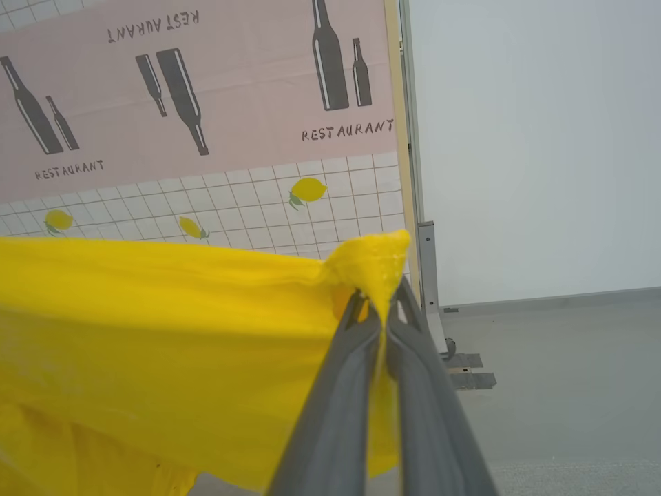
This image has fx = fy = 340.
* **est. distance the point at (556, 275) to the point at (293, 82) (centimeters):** 77.9
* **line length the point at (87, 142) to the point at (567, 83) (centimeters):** 94.7
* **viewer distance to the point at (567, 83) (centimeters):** 60.7
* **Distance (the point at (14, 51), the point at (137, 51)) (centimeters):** 23.8
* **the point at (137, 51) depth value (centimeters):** 61.1
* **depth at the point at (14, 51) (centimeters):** 64.1
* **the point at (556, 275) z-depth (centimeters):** 82.8
